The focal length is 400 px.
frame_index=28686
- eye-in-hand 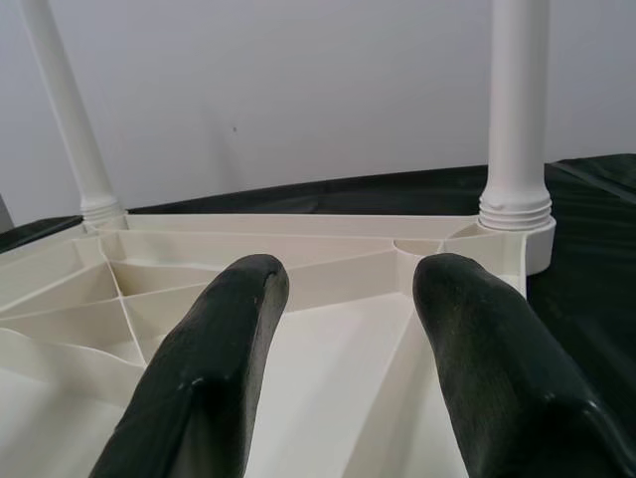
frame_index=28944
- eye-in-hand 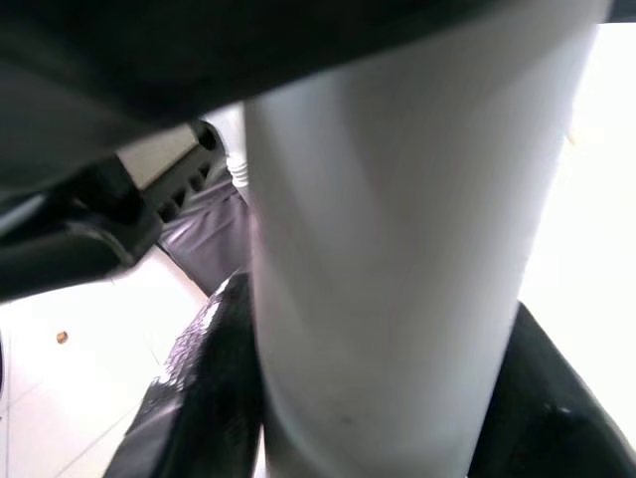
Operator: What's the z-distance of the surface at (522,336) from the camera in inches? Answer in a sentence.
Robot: It's 2.5 inches away.
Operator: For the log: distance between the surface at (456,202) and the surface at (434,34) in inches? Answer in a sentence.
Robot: The distance is about 0.8 inches.
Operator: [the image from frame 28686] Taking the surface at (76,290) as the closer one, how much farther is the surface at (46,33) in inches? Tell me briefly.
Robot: 3.4 inches farther.
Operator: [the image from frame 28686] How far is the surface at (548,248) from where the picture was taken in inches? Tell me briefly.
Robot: Around 10.9 inches.
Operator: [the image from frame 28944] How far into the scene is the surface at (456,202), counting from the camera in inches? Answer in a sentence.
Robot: I'd say 2.1 inches.
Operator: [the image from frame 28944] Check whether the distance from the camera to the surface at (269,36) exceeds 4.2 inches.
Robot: No
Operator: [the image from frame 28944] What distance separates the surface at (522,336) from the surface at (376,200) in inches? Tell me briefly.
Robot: Roughly 1.3 inches in a straight line.
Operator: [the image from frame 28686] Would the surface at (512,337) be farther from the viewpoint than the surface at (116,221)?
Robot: No
